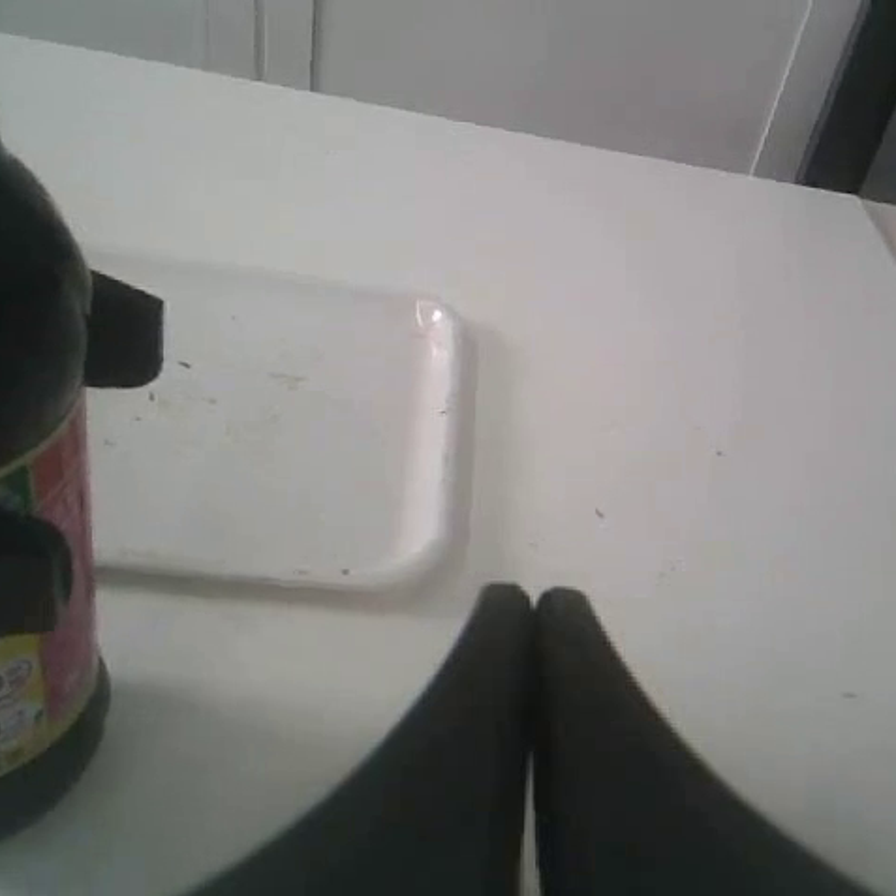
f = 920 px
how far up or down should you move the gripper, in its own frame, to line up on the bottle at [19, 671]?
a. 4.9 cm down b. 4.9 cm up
a
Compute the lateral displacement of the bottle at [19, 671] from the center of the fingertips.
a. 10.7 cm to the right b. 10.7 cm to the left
b
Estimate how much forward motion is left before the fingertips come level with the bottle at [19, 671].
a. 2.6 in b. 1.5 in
a
